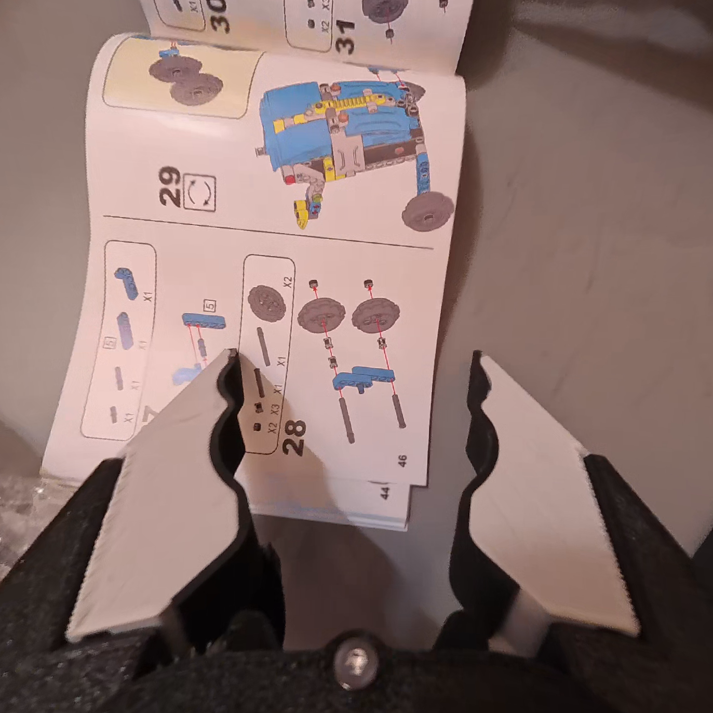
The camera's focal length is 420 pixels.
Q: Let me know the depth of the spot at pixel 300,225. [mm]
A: 156 millimeters
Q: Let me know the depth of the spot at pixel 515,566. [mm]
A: 64 millimeters
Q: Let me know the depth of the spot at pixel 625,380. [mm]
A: 159 millimeters
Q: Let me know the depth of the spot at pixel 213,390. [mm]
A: 110 millimeters
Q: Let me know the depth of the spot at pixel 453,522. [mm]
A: 143 millimeters
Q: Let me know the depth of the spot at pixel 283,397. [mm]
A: 153 millimeters
